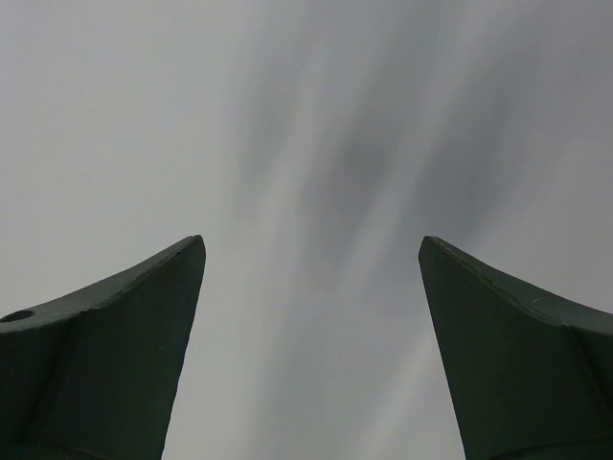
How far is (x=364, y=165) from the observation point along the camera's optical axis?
213 millimetres

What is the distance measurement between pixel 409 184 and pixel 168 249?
0.136 metres

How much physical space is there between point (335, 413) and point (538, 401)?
0.611ft

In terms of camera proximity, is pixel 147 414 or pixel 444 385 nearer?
pixel 147 414

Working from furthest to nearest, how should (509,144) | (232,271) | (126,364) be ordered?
1. (232,271)
2. (509,144)
3. (126,364)

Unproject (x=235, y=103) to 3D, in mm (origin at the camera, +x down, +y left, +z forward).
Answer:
(-81, 47, 233)

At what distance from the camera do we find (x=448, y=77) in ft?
0.636

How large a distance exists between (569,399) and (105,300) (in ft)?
0.302

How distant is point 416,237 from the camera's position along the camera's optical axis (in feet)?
0.688

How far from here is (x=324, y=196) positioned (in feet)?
0.731

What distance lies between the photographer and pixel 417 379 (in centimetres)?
22.0

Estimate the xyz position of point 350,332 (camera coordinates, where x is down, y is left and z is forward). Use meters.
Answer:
(0.061, -0.024, 0.229)

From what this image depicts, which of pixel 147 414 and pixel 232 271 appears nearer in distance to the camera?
pixel 147 414

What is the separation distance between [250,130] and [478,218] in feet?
0.467

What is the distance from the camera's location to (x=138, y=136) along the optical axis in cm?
25.6

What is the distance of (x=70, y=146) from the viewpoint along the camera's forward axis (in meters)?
0.277

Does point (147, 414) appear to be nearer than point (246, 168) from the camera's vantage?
Yes

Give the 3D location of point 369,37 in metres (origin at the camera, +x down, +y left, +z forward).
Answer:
(-0.107, -0.032, 0.205)

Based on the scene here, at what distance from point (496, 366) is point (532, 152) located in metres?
0.138

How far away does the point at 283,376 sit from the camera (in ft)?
0.808

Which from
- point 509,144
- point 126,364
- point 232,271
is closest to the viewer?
point 126,364

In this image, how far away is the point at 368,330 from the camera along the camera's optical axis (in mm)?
225

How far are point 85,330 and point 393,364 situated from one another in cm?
18.7
